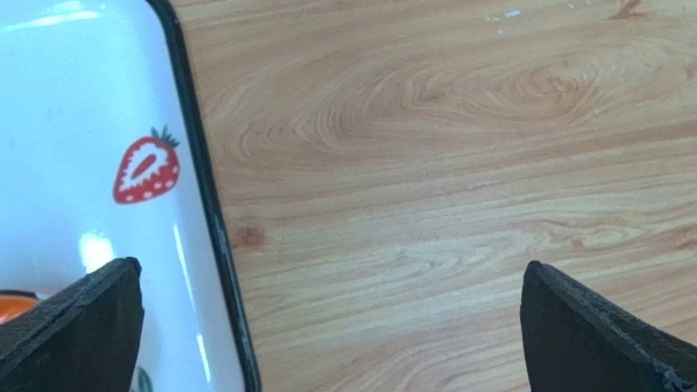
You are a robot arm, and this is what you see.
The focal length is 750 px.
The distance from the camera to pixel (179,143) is 0.386m.
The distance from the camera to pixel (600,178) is 0.437m.
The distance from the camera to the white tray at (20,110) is 0.376m.
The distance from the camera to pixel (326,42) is 0.413m.
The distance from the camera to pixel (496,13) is 0.433m.
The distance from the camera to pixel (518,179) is 0.428m.
